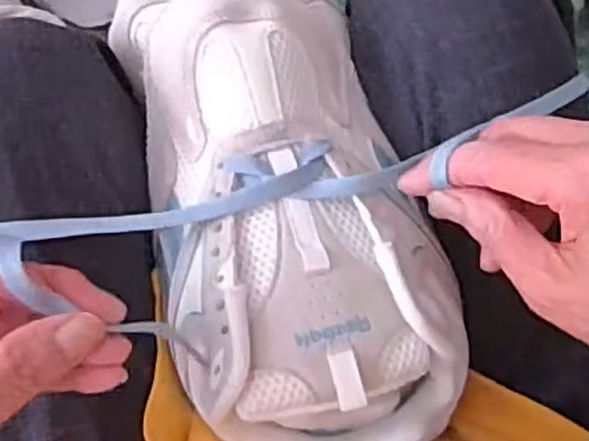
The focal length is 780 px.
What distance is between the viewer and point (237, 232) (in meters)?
0.33

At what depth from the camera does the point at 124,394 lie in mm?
344

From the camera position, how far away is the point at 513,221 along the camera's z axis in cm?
29.0

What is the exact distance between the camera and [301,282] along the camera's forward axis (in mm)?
318

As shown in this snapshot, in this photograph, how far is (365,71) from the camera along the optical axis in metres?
0.38

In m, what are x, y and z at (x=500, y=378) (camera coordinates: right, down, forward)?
(0.100, 0.078, 0.371)

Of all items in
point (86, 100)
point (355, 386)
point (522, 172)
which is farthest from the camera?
point (86, 100)

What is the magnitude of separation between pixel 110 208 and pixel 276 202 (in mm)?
73

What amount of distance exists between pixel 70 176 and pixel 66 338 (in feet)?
0.29

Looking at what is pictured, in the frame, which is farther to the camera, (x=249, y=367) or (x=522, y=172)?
(x=249, y=367)

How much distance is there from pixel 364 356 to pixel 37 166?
0.510ft

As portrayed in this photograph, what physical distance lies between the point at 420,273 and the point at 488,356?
2.97 inches

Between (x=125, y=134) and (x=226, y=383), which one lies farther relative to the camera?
(x=125, y=134)

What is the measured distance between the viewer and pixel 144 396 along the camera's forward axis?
346 millimetres

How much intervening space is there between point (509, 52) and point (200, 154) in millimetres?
146

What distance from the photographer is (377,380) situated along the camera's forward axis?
1.028 feet

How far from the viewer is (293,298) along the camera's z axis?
1.037 feet

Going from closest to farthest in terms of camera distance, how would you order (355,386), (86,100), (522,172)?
(522,172)
(355,386)
(86,100)

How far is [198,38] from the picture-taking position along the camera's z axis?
0.34 meters

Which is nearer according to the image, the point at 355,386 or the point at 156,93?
the point at 355,386

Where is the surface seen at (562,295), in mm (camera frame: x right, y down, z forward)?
(97, 27, 274)

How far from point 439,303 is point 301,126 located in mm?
98

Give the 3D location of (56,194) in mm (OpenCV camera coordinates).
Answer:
(-98, -11, 335)
